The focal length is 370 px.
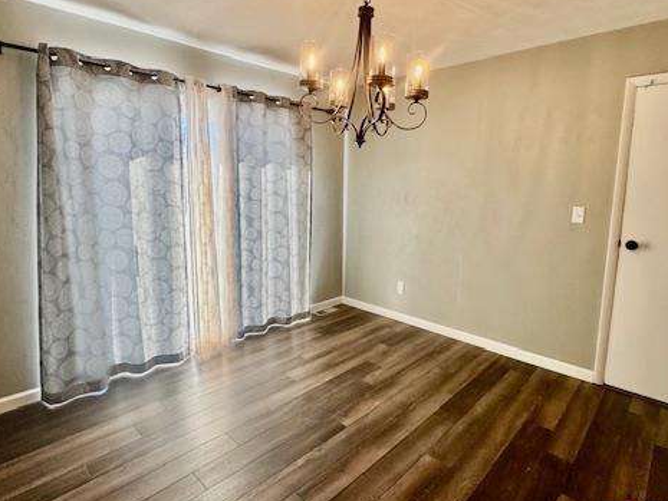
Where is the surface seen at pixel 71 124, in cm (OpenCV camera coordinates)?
(-152, -75, 224)

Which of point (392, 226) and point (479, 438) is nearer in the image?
point (479, 438)

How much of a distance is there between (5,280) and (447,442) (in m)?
2.66

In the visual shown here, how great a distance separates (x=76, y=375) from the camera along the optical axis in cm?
247

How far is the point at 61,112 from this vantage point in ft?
7.22

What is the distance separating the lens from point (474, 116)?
9.56 ft

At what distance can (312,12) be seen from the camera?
2.21 meters

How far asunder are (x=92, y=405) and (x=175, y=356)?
56 centimetres

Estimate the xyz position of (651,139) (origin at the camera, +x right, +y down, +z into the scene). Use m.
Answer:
(2.00, -0.70, 2.13)

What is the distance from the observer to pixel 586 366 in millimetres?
2560

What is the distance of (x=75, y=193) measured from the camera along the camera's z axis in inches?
90.9

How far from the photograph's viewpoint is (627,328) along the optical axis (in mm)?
2358

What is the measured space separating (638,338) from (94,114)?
3748 mm

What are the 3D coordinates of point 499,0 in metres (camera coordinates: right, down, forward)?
(0.93, -1.39, 1.91)

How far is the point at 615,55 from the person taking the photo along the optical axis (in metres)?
2.21

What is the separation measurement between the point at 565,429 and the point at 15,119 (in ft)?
11.8

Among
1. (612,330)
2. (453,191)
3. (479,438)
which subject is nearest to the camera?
(479,438)

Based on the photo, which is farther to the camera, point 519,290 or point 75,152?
point 519,290

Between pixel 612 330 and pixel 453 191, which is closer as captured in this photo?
pixel 612 330

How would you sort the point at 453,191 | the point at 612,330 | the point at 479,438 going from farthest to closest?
the point at 453,191
the point at 612,330
the point at 479,438

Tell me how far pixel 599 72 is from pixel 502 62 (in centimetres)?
69

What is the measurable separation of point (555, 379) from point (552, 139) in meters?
1.74

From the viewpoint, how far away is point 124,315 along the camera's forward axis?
103 inches
